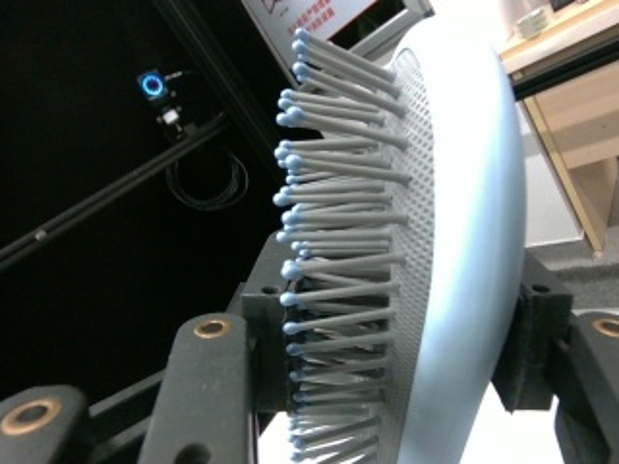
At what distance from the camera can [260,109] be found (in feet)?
4.59

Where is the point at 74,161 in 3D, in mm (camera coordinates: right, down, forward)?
(-628, -191, 1194)

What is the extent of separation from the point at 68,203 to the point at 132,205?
17.0 centimetres

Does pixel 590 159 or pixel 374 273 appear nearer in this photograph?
pixel 374 273

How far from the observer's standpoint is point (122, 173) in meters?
1.27

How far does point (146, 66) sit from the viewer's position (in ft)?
4.27

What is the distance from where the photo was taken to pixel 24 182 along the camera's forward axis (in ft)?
3.68

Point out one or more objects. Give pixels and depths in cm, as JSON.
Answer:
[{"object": "brush", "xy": [424, 240], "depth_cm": 7.2}]

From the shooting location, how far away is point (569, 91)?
107.8 centimetres

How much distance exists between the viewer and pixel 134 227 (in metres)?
1.30

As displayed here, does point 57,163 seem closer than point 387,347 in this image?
No

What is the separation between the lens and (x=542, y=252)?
139.6 cm

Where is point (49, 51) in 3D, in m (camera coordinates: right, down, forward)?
(-0.678, -0.476, 1.167)

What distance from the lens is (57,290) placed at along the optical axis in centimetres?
115.7

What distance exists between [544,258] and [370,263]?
61.25 inches

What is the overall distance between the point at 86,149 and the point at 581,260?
1550 millimetres

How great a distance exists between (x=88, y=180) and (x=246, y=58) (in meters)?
0.60

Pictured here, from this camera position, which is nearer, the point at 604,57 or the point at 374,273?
the point at 374,273
